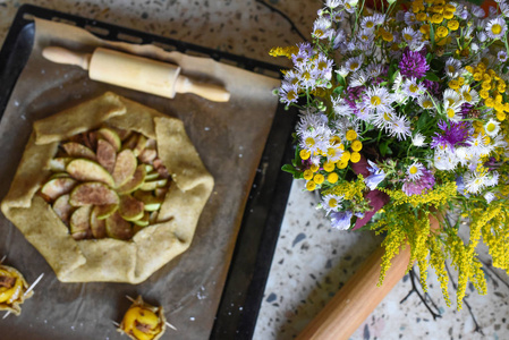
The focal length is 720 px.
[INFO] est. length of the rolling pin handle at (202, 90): 7.2 centimeters
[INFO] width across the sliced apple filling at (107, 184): 16.3 centimeters
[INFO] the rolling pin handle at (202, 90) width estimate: 1.7 centimeters
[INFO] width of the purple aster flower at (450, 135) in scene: 3.6 centimeters
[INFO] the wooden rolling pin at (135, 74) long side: 24.3 centimeters
